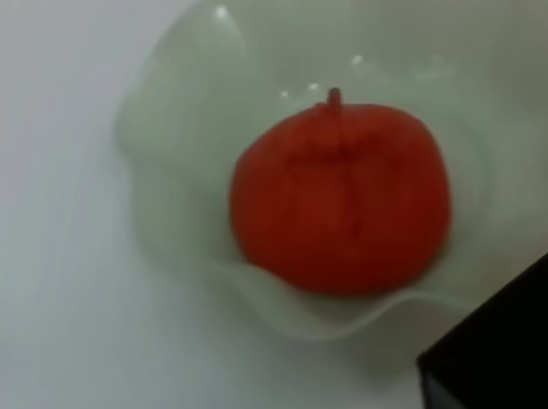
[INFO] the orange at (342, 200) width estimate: 8.8 cm
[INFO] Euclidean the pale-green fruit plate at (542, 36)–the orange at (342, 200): 12.2 cm
